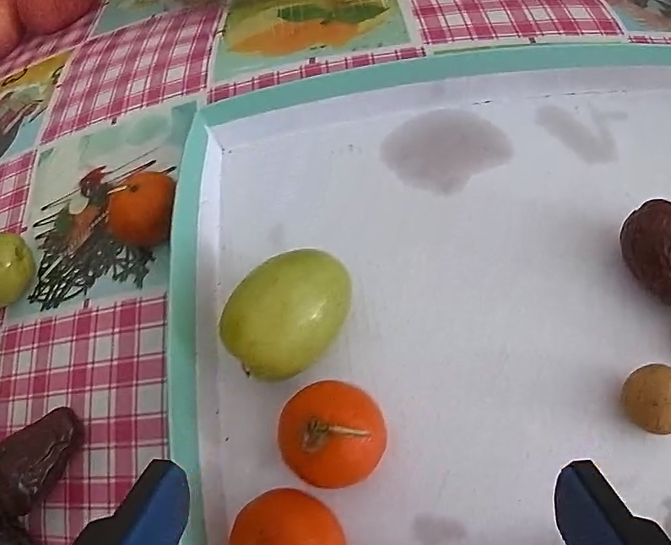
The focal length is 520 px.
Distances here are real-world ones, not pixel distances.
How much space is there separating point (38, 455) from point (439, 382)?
16.1 centimetres

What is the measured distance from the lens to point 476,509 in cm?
15.7

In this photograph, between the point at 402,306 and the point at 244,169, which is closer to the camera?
the point at 402,306

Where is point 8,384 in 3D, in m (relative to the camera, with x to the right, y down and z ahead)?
(-0.164, 0.051, 0.217)

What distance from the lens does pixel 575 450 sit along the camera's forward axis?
15.9cm

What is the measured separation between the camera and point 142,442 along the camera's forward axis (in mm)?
192

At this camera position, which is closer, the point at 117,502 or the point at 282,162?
the point at 117,502

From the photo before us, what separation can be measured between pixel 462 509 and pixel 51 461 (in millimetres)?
160

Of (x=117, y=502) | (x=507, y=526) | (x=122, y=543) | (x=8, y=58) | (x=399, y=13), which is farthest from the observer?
(x=8, y=58)

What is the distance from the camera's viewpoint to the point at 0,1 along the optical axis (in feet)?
1.133

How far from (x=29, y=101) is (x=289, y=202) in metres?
0.246

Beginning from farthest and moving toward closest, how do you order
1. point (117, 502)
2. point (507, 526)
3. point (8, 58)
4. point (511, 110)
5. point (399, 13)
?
point (8, 58) > point (399, 13) > point (511, 110) > point (117, 502) > point (507, 526)

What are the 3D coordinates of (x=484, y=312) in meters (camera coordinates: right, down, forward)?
(0.056, 0.015, 0.188)

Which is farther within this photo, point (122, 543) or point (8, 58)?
point (8, 58)

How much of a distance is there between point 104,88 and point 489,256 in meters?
0.261

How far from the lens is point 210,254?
0.220 meters

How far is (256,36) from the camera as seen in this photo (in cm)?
29.0

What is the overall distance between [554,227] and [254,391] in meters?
0.137

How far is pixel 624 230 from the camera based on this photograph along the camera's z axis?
175mm

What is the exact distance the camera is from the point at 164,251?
0.764 ft

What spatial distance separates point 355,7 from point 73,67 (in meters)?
0.207

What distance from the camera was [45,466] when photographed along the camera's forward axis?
0.174 m

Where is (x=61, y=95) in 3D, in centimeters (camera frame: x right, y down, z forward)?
(-19.1, -12.7, 31.1)
